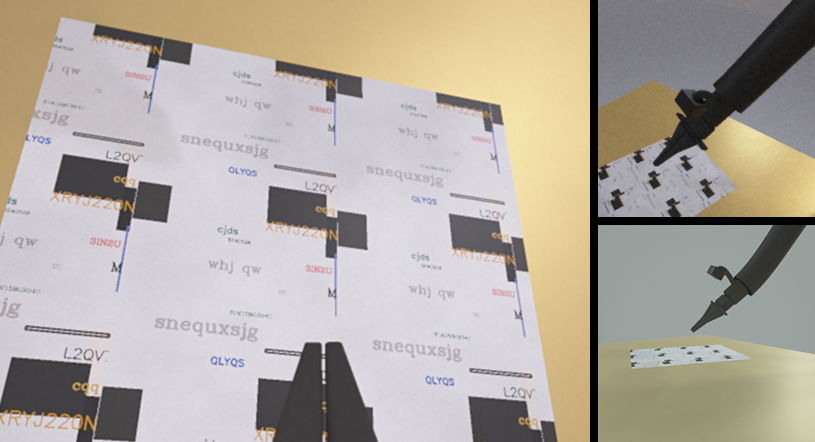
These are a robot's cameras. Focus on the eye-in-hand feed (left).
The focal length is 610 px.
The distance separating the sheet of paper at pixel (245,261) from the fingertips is 9 centimeters.
